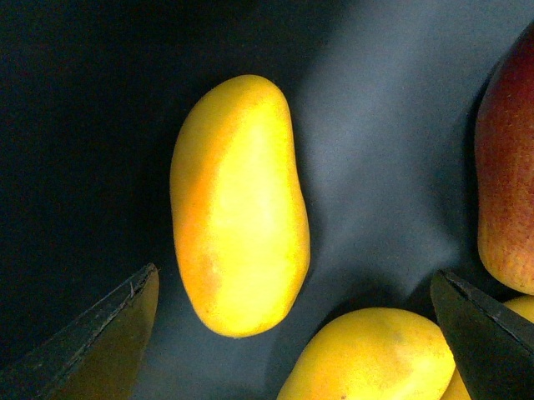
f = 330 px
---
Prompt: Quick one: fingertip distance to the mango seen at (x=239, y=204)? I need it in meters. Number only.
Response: 0.046

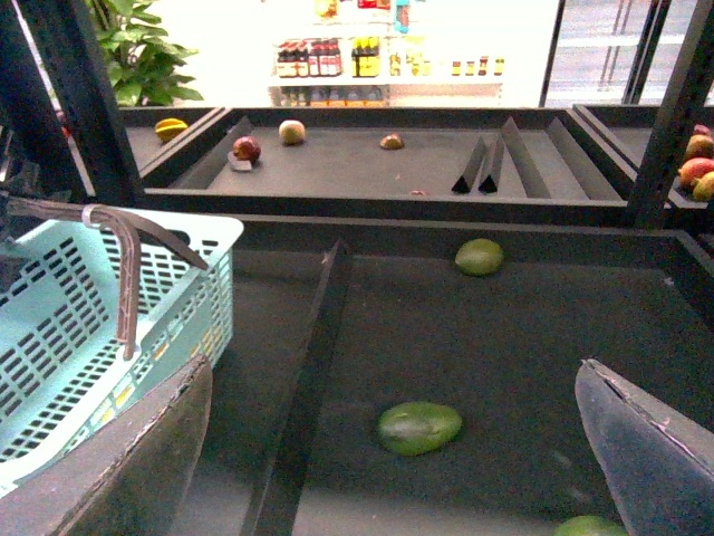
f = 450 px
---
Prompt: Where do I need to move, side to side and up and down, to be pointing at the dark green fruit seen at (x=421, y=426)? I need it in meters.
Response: right by 0.065; down by 0.342

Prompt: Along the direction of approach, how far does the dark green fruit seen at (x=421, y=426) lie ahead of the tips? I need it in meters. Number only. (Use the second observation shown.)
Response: 0.281

